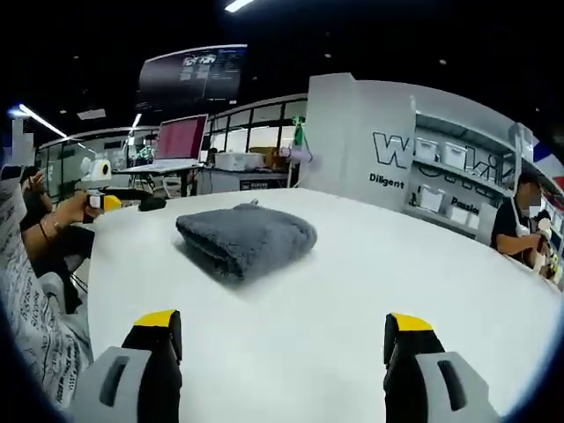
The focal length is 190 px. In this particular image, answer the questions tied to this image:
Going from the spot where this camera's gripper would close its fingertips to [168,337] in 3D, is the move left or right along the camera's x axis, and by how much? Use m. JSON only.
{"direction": "left", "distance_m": 0.067}

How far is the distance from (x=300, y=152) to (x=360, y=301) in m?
2.514

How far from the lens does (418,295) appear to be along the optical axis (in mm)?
224

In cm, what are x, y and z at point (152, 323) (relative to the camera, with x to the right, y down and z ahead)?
(-7.1, 5.3, 7.1)

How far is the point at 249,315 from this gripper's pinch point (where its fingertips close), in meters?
0.085

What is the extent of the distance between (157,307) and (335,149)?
2897 millimetres

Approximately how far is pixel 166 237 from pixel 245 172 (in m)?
2.197

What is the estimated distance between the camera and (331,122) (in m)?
2.541

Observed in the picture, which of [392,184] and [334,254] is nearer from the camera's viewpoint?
[334,254]

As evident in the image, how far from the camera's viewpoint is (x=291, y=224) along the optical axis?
316 millimetres

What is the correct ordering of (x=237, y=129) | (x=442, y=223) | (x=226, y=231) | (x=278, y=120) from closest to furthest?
(x=226, y=231)
(x=442, y=223)
(x=278, y=120)
(x=237, y=129)

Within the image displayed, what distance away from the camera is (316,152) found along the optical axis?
2779mm

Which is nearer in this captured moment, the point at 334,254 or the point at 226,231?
the point at 226,231

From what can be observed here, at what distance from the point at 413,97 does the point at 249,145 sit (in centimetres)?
373.8

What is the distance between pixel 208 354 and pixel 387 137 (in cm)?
285.1

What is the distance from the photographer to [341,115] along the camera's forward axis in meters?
2.427

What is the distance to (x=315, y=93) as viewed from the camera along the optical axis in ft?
8.399

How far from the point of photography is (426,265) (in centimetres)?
32.0

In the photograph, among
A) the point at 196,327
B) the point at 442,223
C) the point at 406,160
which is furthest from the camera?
the point at 406,160

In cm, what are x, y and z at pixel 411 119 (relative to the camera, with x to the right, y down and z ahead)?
(181.3, -150.0, 183.5)

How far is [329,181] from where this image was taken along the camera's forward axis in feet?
9.033

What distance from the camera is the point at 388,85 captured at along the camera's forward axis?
1.920 m

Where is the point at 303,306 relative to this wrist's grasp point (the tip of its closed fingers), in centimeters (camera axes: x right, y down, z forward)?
(1.3, 4.2, 8.0)

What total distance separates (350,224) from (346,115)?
2.606 metres

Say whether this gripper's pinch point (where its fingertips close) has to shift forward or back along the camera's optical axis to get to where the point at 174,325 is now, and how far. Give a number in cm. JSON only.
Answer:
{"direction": "back", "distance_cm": 4.5}

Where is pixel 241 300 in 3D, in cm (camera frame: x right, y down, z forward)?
(-4.9, 9.0, 20.4)

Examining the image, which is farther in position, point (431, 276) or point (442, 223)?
point (442, 223)
